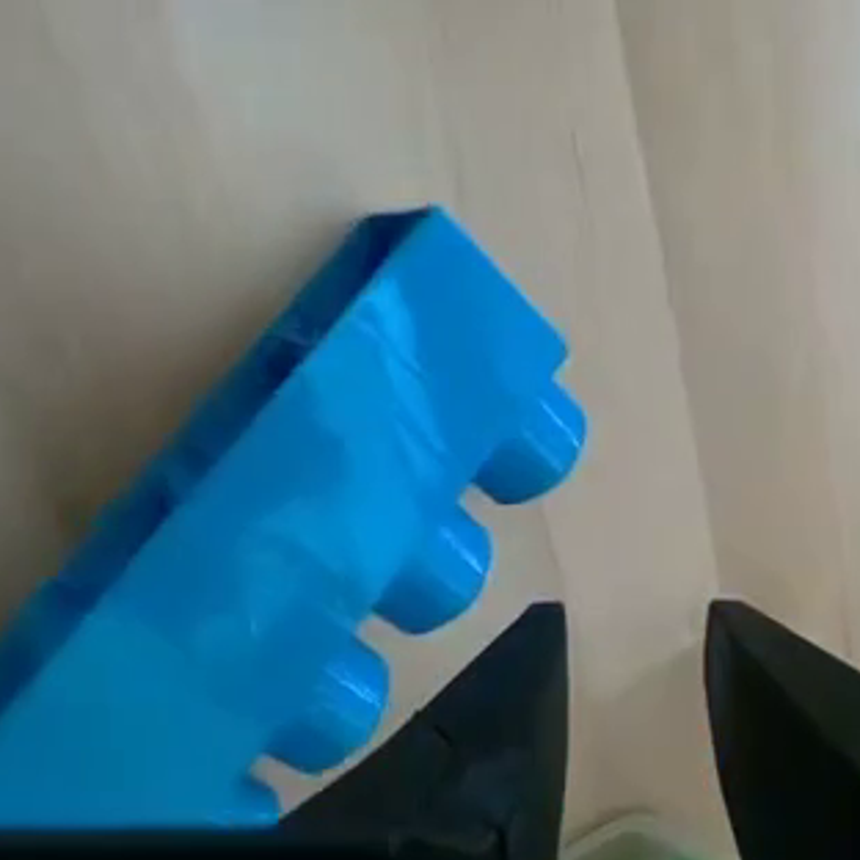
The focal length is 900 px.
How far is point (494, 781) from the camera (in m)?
0.06
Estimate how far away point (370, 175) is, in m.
0.18
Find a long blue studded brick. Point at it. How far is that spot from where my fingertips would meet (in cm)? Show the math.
Where the fingertips would meet: pixel (653, 650), depth ≈ 10.9 cm
Long blue studded brick: pixel (175, 668), depth ≈ 14.7 cm
Ahead = object depth - fingertip depth = 14.7 - 10.9 = 3.8 cm
Right of the fingertips ≈ -7.5 cm
Down from the fingertips ≈ 1.0 cm
Distance = sqrt(ahead^2 + right^2 + down^2) = sqrt(3.8^2 + (-7.5)^2 + 1.0^2) = 8.5 cm
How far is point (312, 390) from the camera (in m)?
0.15
